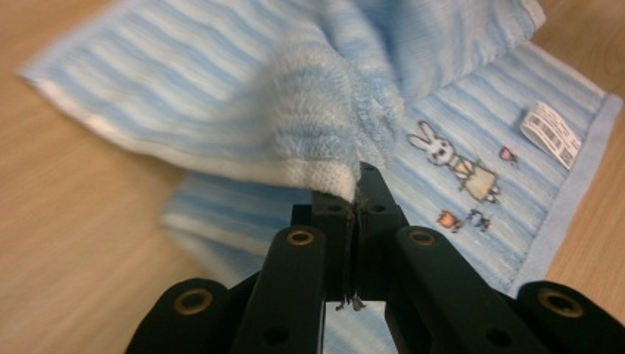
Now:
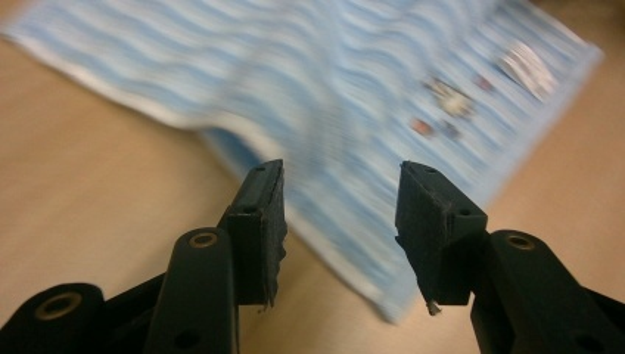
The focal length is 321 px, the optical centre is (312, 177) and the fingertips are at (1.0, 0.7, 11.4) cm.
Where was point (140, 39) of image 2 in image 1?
[166, 87]
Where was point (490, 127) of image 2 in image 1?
[520, 209]
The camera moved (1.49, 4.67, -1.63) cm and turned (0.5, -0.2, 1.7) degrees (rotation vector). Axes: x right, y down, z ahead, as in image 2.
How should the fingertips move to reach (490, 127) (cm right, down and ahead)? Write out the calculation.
Match in image 1: (520, 209)
Lens distortion: small
Without the rotation = (520, 209) rotated by (-0.5, 0.2, -1.7) degrees = (523, 206)
Parallax in y = 206 − 127 = 79 px
Pixels from centre = 206 − 177 = 29 px
Depth = (focal length × move down − pixels from centre × move ahead) / parallax = (321 × 4.67 − 29 × (-1.63)) / 79 = (1499.07 − (-47.27)) / 79 = 1546.34 / 79 = 19.6 cm
Right of the camera = (x − centre x) × depth / focal length = (490 − 312) × 19.6 / 321 = 10.9 cm
Down from the camera = (y − centre y) × depth / focal length = (127 − 177) × 19.6 / 321 = -3.1 cm
Offset = (right, down, depth) − fingertips = (10.9, -3.1, 19.6) − (1.0, 0.7, 11.4) = (9.9, -3.8, 8.2) cm
If I closed now, would that point be between the fingertips? no
